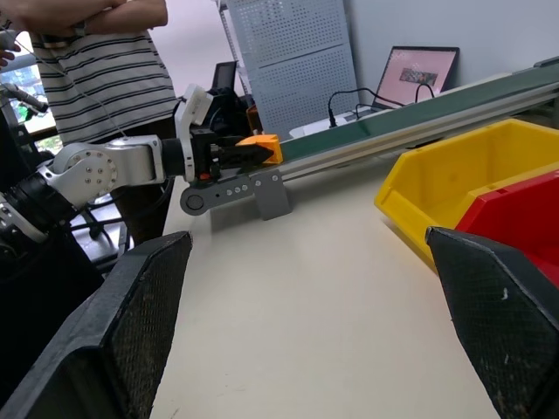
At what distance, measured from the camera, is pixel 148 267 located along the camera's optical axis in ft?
0.239

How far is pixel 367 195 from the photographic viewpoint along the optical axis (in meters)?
0.467

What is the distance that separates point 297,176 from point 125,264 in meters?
0.406

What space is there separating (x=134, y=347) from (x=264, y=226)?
400mm

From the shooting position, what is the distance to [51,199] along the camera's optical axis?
1.219 ft

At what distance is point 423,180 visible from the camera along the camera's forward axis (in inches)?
14.82

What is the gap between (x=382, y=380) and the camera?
9.50 inches

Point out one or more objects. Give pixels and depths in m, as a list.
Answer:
- striped shirt [106,52]: 0.903 m

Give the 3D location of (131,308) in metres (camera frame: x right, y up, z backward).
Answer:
(-0.027, -0.018, -0.064)

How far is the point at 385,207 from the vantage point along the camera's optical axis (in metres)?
0.373

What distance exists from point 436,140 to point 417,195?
0.164m

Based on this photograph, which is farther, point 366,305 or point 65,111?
point 65,111

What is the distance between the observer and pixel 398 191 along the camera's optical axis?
1.229 ft

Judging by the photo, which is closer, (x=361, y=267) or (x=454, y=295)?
(x=454, y=295)

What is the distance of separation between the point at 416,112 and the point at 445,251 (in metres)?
0.475

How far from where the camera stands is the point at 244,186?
448 millimetres

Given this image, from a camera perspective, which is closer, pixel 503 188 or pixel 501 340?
pixel 501 340

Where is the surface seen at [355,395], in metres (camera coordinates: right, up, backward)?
(0.056, -0.128, -0.237)
